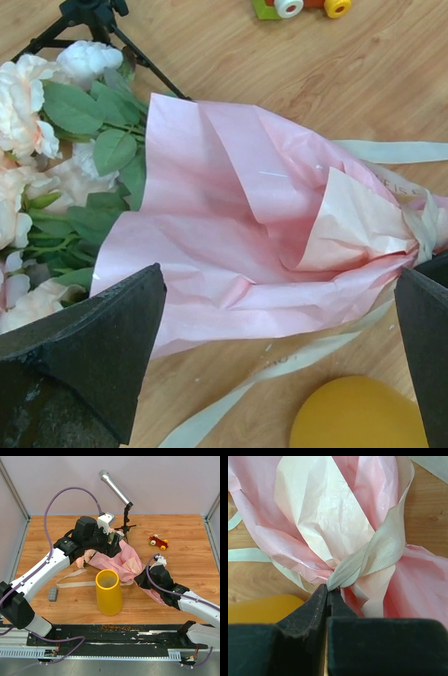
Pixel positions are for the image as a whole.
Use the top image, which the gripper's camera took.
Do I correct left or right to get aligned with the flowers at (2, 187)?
left
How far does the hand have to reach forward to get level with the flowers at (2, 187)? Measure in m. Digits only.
0.129
